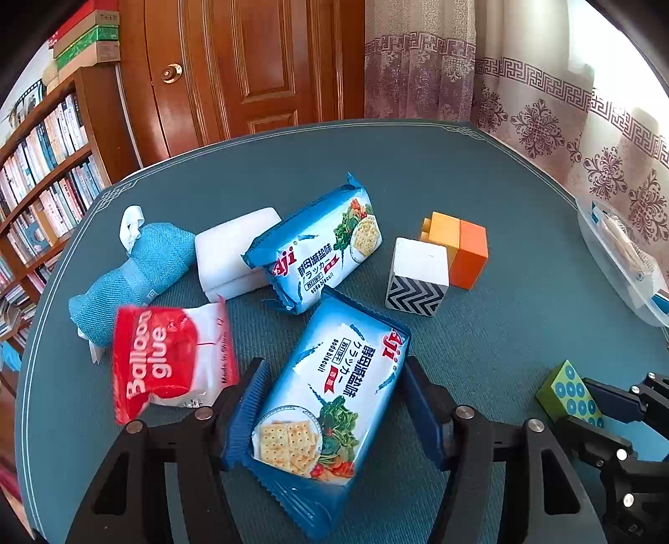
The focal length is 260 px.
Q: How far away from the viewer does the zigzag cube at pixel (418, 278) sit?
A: 12.1 cm
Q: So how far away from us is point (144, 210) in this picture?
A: 22.8 cm
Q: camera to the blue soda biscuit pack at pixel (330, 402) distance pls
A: 9.3 cm
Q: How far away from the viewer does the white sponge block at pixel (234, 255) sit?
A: 13.5 cm
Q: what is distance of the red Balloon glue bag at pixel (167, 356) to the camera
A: 9.9 cm
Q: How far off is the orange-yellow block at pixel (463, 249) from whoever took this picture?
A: 13.3 cm
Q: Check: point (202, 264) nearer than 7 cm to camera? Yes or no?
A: no
